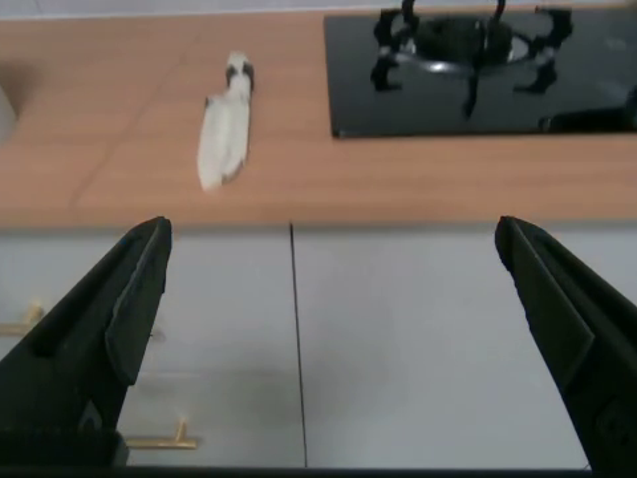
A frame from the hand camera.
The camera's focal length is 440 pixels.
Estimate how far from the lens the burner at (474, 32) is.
20.0 in.

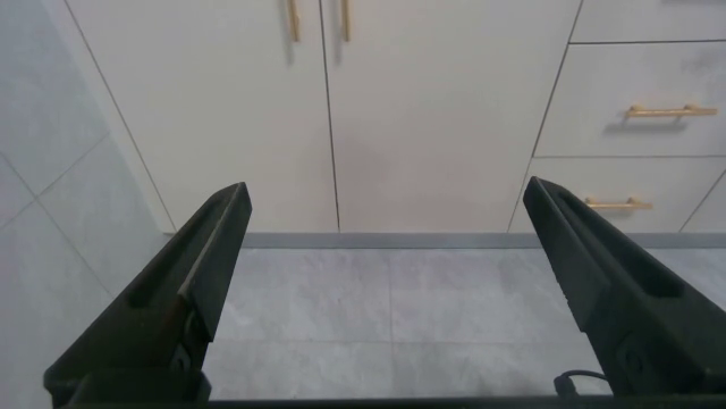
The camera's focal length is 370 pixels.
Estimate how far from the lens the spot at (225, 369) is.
30.0 in.

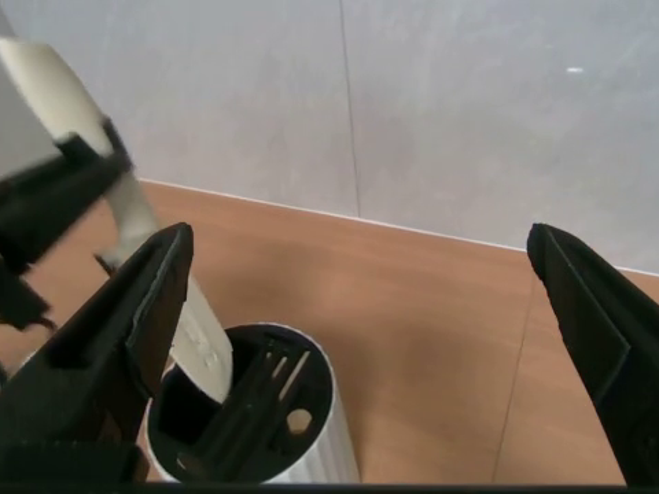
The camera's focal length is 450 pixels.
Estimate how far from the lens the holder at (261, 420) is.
12.7 in.

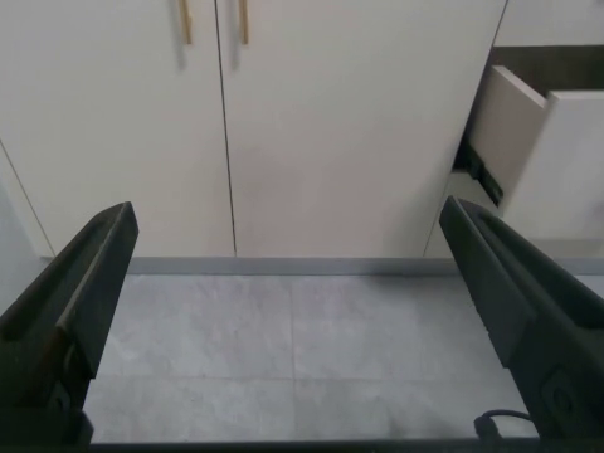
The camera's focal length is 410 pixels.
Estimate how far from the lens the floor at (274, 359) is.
33.1 in.

